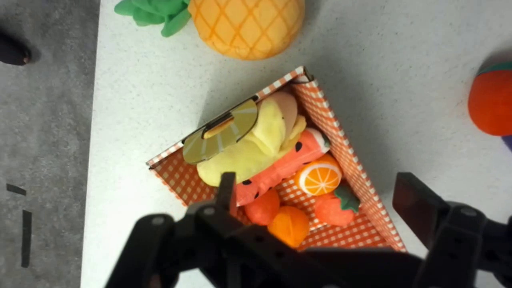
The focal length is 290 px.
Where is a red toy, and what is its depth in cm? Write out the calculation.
Position in the image: (494, 104)
Edges: (489, 69), (489, 134)
Size in pixels = 134 - 69 = 65 px
True size: about 6.6 cm
Depth = focal length * true size / size in pixels = 290 * 6.6 / 65 = 29.4 cm
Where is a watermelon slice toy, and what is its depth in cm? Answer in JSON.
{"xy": [276, 168], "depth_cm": 33.3}
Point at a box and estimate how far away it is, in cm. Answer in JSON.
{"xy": [362, 184], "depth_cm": 29.9}
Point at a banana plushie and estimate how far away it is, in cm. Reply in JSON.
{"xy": [235, 161], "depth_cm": 28.0}
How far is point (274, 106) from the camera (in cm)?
25.4
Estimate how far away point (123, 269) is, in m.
0.086
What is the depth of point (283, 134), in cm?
26.7
